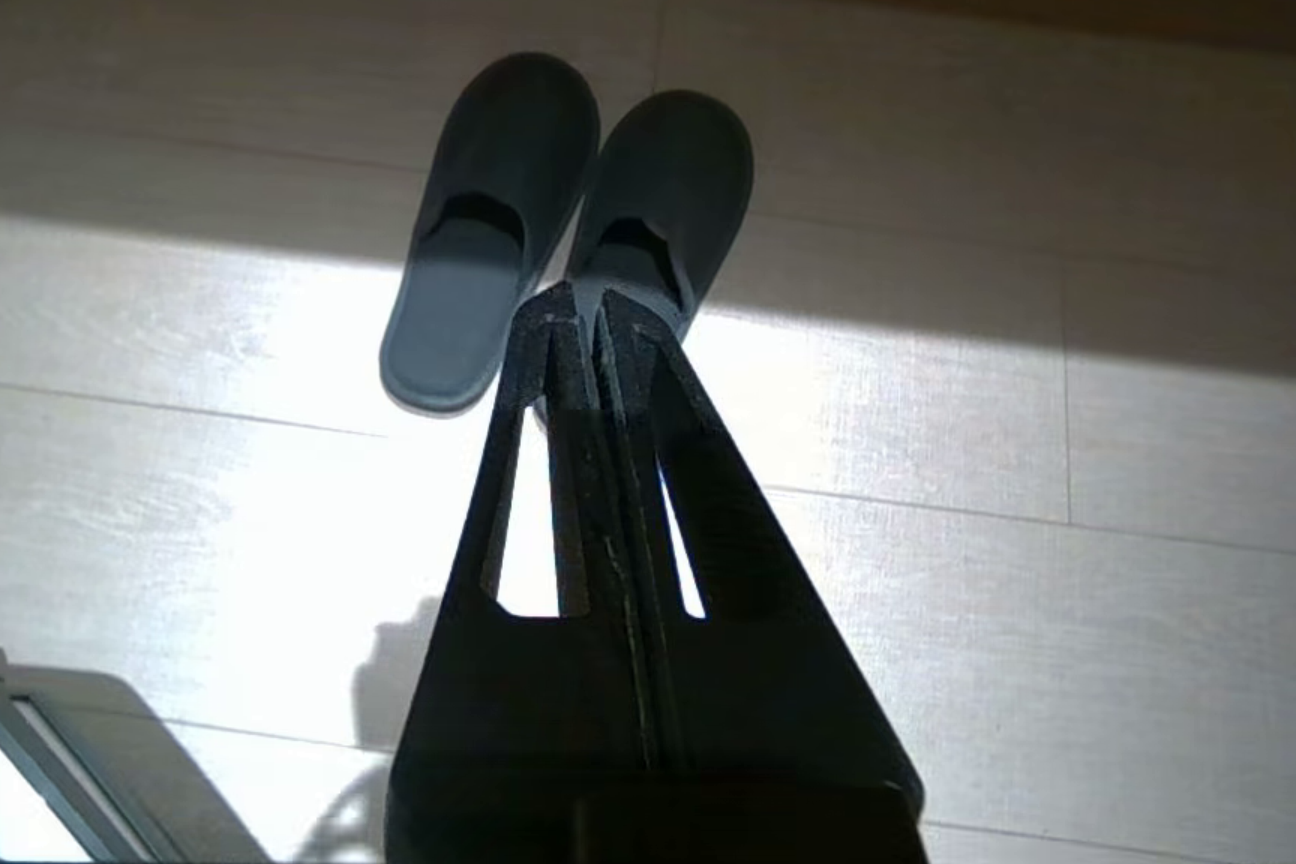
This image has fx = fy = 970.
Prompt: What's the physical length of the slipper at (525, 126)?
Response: 0.269m

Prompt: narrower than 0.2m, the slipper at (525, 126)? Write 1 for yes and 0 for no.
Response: 1

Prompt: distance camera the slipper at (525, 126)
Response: 0.660m

